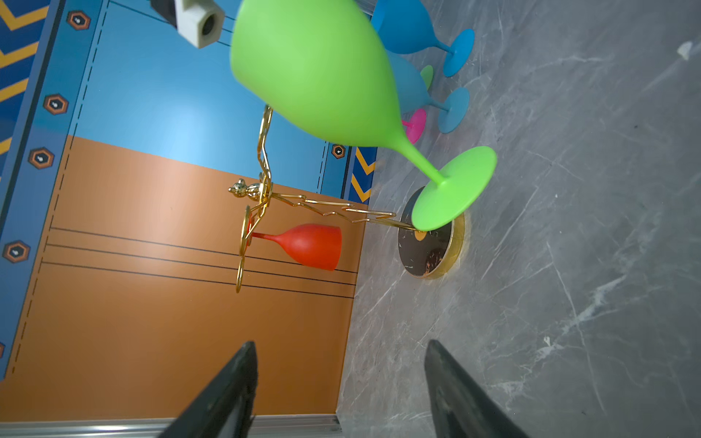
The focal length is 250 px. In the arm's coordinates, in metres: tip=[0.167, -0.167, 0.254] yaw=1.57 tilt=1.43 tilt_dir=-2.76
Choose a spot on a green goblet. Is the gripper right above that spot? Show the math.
Green goblet: pixel (310, 60)
Spot straight below the gripper: (683, 387)
Error right in the picture ≈ 0.044 m (as if seen from straight overhead; perspective puts the point's pixel left of the landing spot)
Error up in the picture ≈ 0.127 m
Picture right, in the arm's axes = (cos(yaw), sin(yaw)) = (cos(1.57), sin(1.57)) = (0.001, 1.000)
Picture up, in the arm's axes = (-sin(yaw), cos(yaw)) = (-1.000, 0.001)
Move = error right × picture right + error up × picture up = 0.044 × (0.001, 1.000) + 0.127 × (-1.000, 0.001) = (-0.127, 0.044) m
New position = tip + move = (0.167, -0.167) + (-0.127, 0.044) = (0.040, -0.123) m
Distance to move = √((-0.127)² + 0.044²) = 0.134 m
Lined up (within 0.02 m)? 0.134 ≥ 0.02, so no
